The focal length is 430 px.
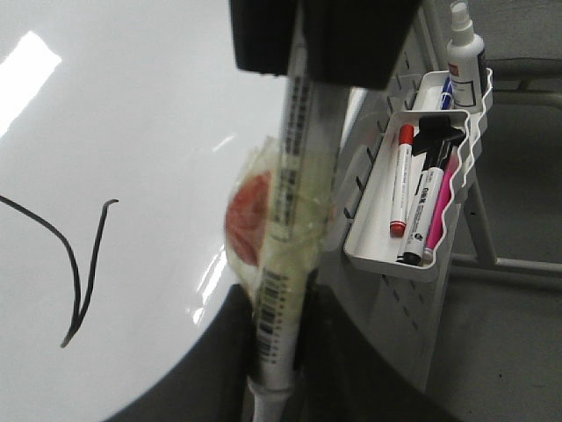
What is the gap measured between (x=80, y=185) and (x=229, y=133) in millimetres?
90

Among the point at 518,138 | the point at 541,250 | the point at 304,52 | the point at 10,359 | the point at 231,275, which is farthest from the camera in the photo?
the point at 518,138

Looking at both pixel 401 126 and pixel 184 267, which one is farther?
pixel 401 126

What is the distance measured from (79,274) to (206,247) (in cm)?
6.4

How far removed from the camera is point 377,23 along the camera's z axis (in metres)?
0.070

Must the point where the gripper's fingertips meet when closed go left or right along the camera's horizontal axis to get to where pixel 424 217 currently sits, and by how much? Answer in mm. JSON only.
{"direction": "right", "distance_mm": 131}

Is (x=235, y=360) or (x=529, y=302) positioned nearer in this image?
(x=235, y=360)

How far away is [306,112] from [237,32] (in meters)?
0.018

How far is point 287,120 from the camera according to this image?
82 mm

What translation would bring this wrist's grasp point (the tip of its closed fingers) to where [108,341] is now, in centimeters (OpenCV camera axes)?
(-8.2, 3.7, 9.1)

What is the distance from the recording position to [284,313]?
0.094m

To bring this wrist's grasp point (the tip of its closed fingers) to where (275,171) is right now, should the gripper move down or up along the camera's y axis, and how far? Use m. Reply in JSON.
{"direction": "up", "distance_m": 0.037}

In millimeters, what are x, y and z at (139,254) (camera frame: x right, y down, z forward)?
(-74, 32, 226)

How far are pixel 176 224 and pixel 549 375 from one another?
36.01 inches

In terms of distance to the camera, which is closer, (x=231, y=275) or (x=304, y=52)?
(x=304, y=52)

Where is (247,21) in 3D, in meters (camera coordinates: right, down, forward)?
(-0.006, -0.029, 0.074)

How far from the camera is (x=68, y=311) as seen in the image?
20.7cm

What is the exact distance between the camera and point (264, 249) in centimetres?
9.1

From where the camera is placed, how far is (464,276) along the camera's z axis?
1.053m

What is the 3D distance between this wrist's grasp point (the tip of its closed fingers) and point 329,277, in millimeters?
285

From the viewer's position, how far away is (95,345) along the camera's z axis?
0.205 m

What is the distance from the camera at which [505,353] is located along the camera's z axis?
907mm

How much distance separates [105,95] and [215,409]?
0.233m

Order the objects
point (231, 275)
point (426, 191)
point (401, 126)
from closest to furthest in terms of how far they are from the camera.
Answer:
point (231, 275) → point (426, 191) → point (401, 126)

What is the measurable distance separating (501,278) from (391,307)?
63.4 centimetres

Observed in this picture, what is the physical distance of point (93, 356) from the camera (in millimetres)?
203

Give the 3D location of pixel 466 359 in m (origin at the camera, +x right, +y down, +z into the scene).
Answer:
(0.395, 0.352, 0.931)
